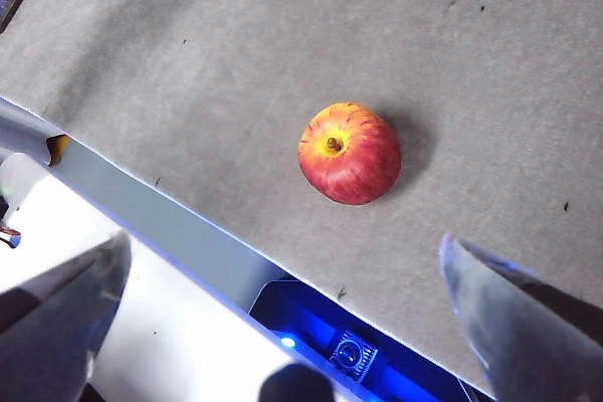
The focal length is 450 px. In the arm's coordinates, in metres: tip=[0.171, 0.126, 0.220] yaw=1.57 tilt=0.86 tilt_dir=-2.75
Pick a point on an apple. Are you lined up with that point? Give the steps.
Apple: at (350, 153)
Spot straight below the gripper: (409, 310)
Gap right in the image ≈ -0.019 m
Gap up in the image ≈ 0.093 m
Image right, in the arm's axes = (cos(yaw), sin(yaw)) = (cos(1.57), sin(1.57)) = (0.001, 1.000)
Image up, in the arm's axes = (-sin(yaw), cos(yaw)) = (-1.000, 0.001)
Move = gap right · image right + gap up · image up = -0.019 · (0.001, 1.000) + 0.093 · (-1.000, 0.001) = (-0.093, -0.019) m
Target = tip + move = (0.171, 0.126) + (-0.093, -0.019) = (0.078, 0.107) m
Length of the move = √((-0.093)² + (-0.019)²) = 0.095 m
Lined up (within 0.02 m)? 0.095 ≥ 0.02, so no
